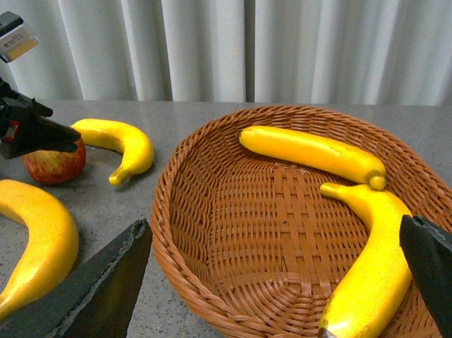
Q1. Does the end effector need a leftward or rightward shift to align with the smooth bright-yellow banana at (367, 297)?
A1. Right.

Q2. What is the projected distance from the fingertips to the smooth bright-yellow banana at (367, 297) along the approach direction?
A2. About 4.9 centimeters.

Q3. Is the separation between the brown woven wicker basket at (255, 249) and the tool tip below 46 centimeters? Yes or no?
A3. Yes.

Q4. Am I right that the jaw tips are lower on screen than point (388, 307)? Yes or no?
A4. No.

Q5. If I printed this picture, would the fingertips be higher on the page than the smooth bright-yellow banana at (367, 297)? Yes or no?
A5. Yes.

